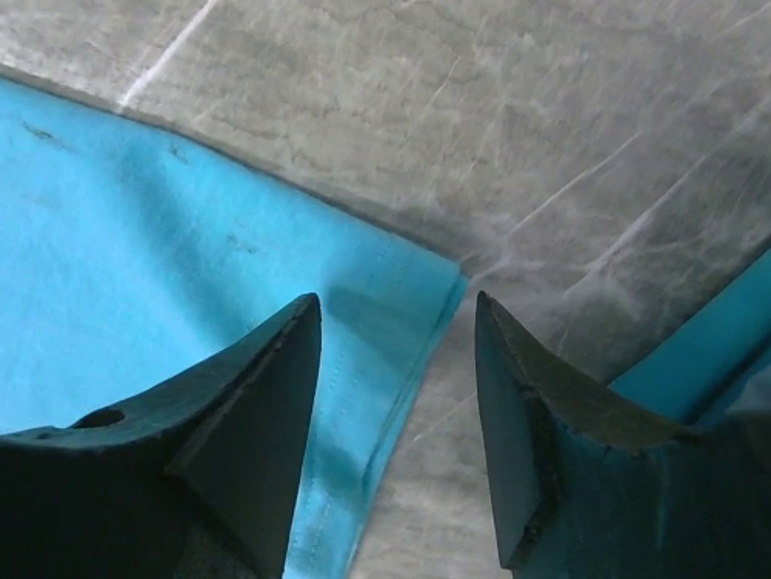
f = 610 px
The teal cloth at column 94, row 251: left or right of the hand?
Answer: Left
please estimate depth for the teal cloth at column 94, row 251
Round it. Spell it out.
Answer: Sixteen centimetres
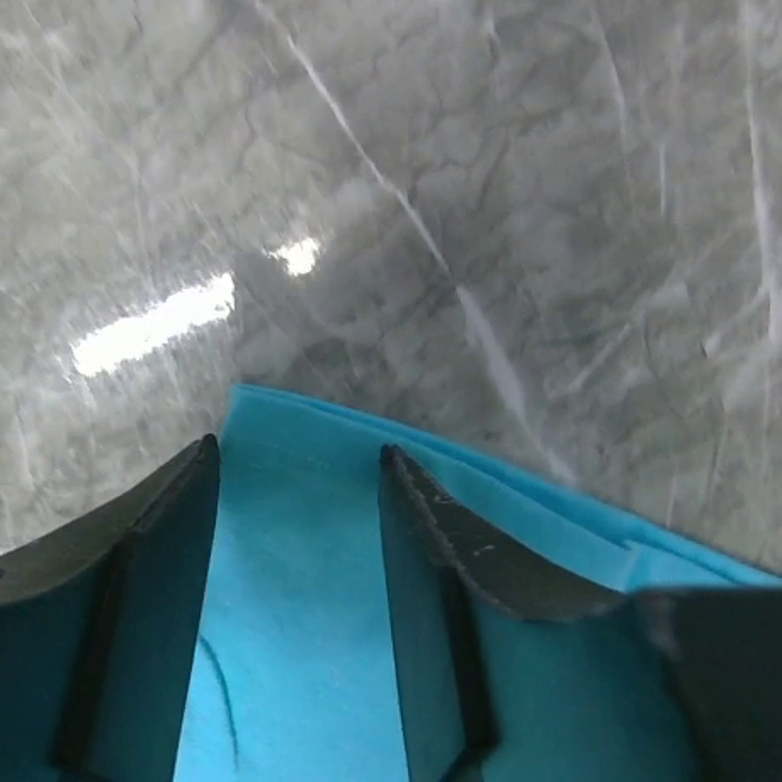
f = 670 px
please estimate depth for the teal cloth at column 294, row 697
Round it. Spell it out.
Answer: Seventeen centimetres
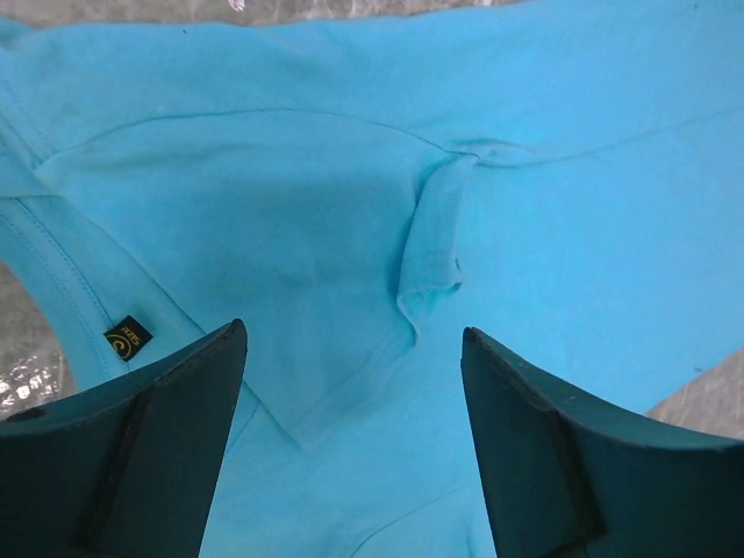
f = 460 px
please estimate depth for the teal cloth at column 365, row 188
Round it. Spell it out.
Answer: Twenty-five centimetres
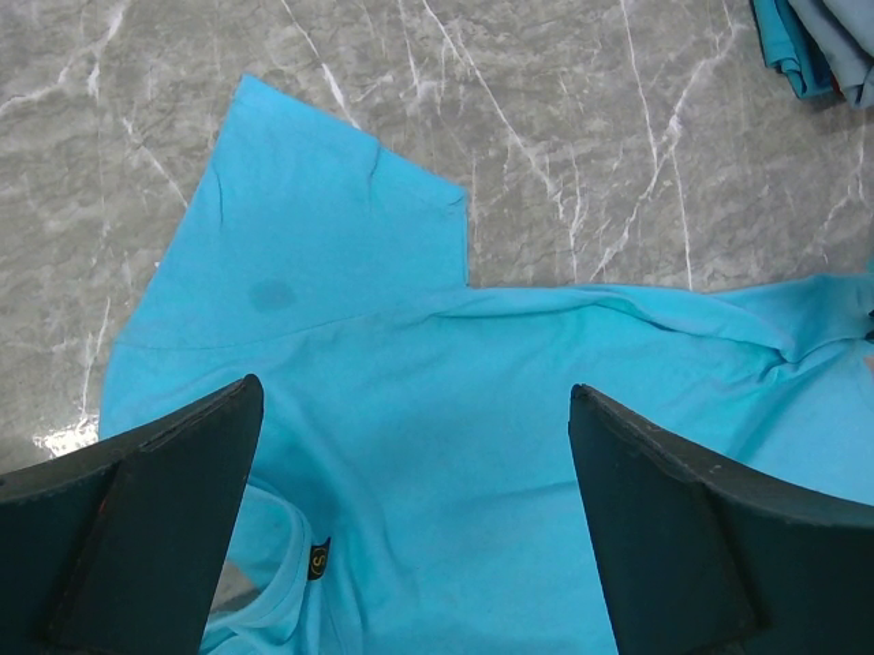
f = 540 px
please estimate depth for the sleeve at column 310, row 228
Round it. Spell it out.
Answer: Thirty-four centimetres
